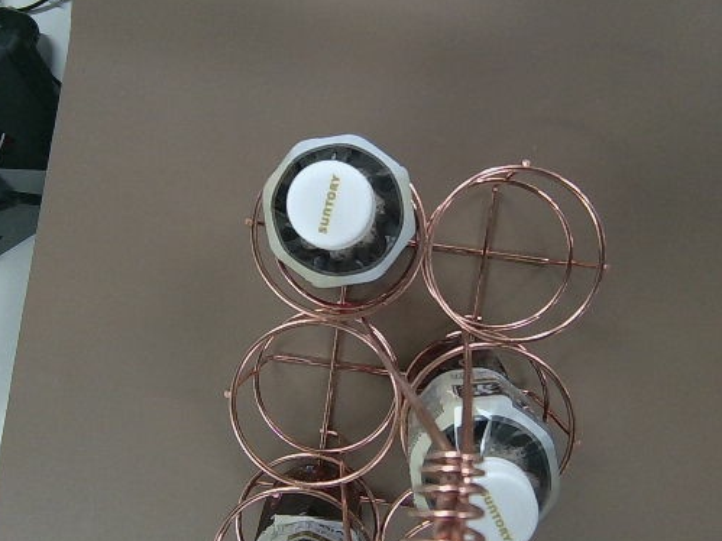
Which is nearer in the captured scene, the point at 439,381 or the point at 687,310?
the point at 439,381

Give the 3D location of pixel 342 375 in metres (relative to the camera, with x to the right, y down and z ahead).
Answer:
(-0.013, 0.070, 0.446)

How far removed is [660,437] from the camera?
0.439 meters

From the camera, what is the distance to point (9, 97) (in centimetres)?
44.5

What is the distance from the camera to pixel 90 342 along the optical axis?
45.1 cm

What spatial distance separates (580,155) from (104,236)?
31.5 centimetres

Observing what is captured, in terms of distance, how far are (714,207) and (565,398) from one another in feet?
0.505

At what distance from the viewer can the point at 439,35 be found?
436 mm

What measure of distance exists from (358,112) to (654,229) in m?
0.205

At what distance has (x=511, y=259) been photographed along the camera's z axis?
0.438 m

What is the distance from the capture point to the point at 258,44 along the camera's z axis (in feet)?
1.445

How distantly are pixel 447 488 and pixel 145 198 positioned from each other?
0.287 meters

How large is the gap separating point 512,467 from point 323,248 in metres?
0.117

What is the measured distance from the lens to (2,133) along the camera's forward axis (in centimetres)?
46.6

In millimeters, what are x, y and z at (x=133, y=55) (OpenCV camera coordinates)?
(-148, -140, 443)

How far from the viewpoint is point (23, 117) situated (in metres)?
0.464

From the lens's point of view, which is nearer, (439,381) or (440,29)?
(439,381)

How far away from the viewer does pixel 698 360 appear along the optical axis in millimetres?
436

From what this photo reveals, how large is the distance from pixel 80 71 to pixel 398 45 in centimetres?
20.9

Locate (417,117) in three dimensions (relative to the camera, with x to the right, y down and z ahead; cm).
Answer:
(3.6, -9.8, 43.8)

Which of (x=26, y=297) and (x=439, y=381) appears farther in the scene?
(x=26, y=297)
